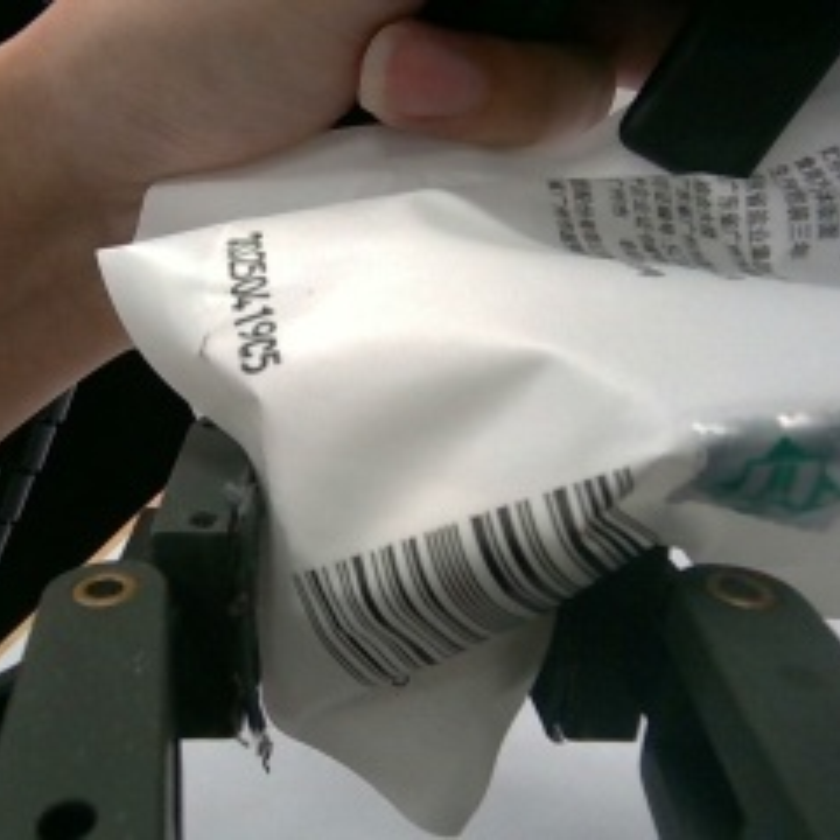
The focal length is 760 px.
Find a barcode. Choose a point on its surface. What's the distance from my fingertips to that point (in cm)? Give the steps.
Where the fingertips would meet: at (370, 463), depth ~ 11.2 cm
Barcode: at (418, 600), depth ~ 7.5 cm
Ahead = object depth - fingertip depth = 7.5 - 11.2 = -3.7 cm
Right of the fingertips ~ 0.2 cm
Down from the fingertips ~ 1.1 cm
Distance = sqrt(ahead**2 + right**2 + down**2) = sqrt((-3.7)**2 + 0.2**2 + 1.1**2) = 3.9 cm
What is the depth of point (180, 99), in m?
0.128
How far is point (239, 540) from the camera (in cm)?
7.7
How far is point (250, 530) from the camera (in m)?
0.080
